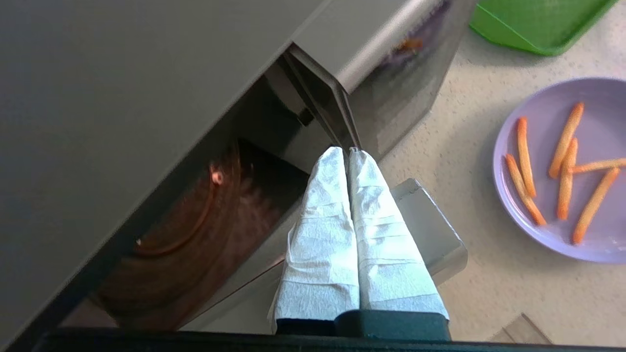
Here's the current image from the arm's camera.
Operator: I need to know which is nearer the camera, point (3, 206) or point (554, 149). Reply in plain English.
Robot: Point (3, 206), by the look of it.
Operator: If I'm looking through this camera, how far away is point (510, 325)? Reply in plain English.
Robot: That's 335 mm.
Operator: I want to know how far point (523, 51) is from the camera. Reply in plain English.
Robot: Roughly 369 mm.
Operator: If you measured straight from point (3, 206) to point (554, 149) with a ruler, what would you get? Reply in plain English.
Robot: It comes to 452 mm.
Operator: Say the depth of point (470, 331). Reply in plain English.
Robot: I'd estimate 339 mm.
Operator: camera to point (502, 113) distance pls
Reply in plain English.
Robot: 368 mm from the camera.
